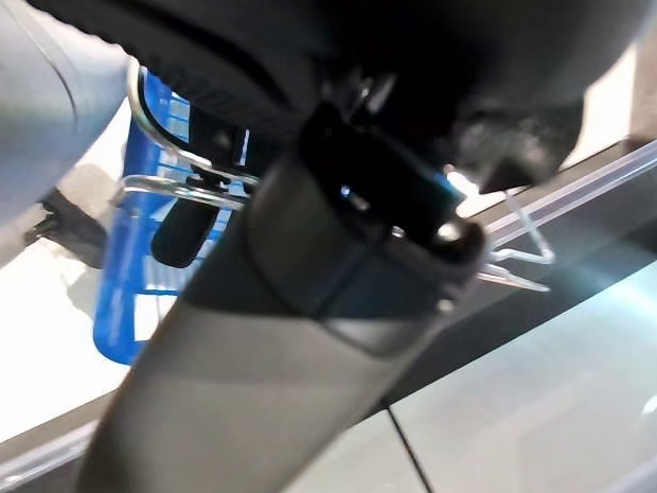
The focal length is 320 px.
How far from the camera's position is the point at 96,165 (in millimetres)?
501

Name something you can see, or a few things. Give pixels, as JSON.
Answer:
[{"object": "wire handle", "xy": [184, 186]}]

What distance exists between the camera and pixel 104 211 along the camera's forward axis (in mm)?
528

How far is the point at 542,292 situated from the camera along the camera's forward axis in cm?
72.2

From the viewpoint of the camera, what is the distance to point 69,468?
55.9 centimetres

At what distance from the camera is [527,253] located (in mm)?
656

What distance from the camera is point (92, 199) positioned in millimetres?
517

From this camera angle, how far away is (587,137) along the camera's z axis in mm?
748

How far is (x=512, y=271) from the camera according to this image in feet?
2.19
